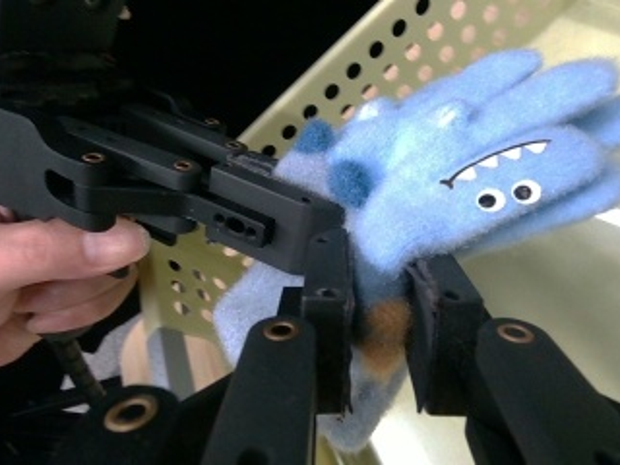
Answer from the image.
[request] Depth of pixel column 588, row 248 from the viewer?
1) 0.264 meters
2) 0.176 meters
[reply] 2)
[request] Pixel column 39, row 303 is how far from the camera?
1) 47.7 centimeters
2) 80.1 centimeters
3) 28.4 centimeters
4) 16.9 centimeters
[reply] 4)
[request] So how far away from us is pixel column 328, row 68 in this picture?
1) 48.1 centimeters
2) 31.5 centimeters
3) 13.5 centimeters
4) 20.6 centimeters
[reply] 4)
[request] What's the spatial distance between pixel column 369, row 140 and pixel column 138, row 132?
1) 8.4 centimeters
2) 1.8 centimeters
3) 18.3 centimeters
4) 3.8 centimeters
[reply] 1)
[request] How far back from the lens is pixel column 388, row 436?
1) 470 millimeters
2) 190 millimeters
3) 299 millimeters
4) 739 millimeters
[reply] 2)
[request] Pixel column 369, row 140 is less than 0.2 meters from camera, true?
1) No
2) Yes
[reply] 2)
